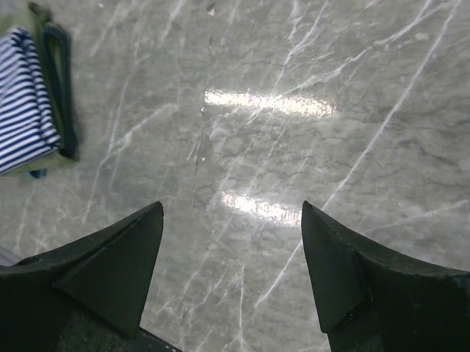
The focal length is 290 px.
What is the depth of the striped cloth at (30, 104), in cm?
40.1
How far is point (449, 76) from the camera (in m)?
0.220
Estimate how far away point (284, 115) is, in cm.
28.1
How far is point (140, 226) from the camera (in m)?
0.119
